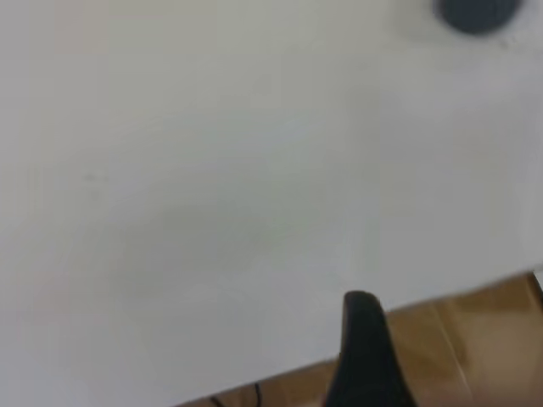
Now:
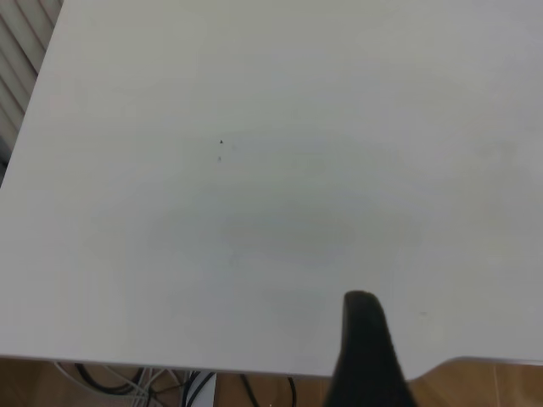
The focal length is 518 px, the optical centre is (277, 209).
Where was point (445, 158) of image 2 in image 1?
[311, 128]
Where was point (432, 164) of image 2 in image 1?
[300, 138]
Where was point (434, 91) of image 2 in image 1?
[281, 65]
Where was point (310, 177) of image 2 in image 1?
[189, 186]
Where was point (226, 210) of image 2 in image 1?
[113, 248]
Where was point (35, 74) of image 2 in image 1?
out of view
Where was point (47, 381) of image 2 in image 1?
out of view
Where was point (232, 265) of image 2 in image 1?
[136, 303]
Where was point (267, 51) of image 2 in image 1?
[102, 69]
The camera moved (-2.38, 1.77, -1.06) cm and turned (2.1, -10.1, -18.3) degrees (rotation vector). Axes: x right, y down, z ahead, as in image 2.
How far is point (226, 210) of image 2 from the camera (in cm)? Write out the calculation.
In image 1: (113, 248)
Lens distortion: small
Without the rotation = (113, 248) rotated by (-2.1, 10.1, 18.3) degrees = (201, 228)
Disparity in x = 201 - 226 = -25 px
Pixels from centre = 201 - 277 = -76 px
Depth = (focal length × move right - pixels from centre × move ahead) / disparity = (518 × (-2.38) - (-76) × (-1.06)) / (-25) = (-1232.84 - 80.56) / (-25) = -1313.4 / (-25) = 52.5 cm
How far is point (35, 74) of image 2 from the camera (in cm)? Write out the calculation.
In image 1: out of view, so can't triangulate
Depth by eye ≈ 69.4 cm
